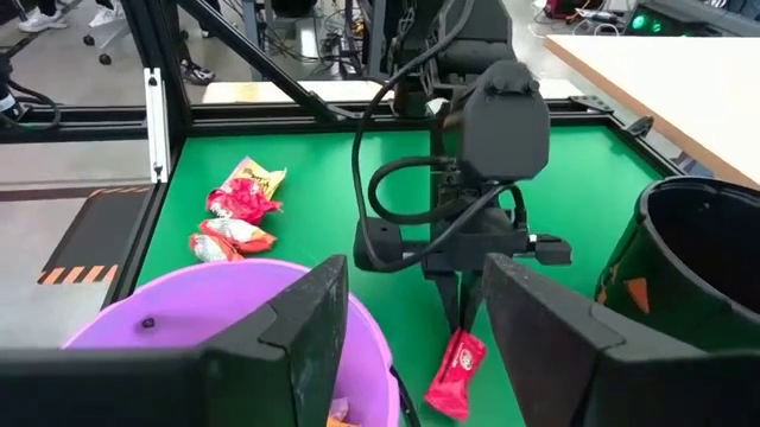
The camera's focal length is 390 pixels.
In a straight line, how far is the red candy @ column 239, row 202 from the fingertips? Report lengths in cm.
38.3 centimeters
Lateral offset, tool tip to the yellow packet @ column 249, row 171? Report lengths in cm.
17.8 centimeters to the left
Along the approach direction, how far must the gripper still advance to reach the yellow packet @ column 249, row 171? Report lengths in cm.
38.8 centimeters
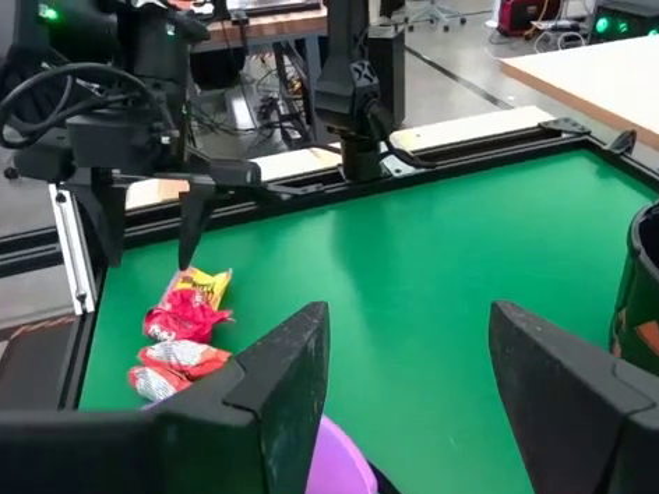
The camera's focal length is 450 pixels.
In a straight line, how far is the red candy @ column 183, row 318 from the fingertips? Report lengths in cm.
39.3 centimeters
Lateral offset, tool tip to the yellow packet @ column 211, row 285? Report lengths in cm.
18.0 centimeters to the left
Along the approach direction, how far must the gripper still advance to reach the yellow packet @ column 211, row 285? Report lengths in cm.
34.8 centimeters
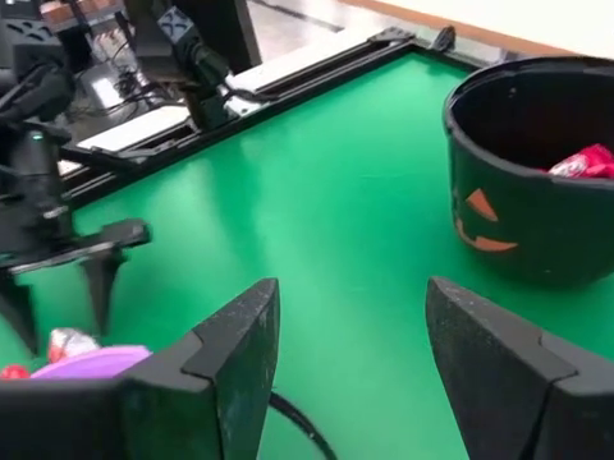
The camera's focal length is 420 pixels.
In a straight line, how far is the small sweet @ column 591, row 164 from the fingertips? Report lengths in cm.
35.5 centimeters
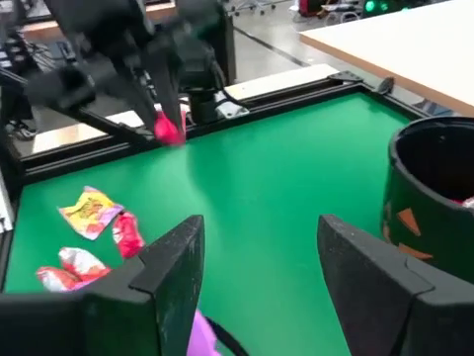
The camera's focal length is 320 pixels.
In a straight line, how far is the yellow candy packet @ column 91, row 214 from the fingertips? Report lengths in cm.
43.5 centimeters
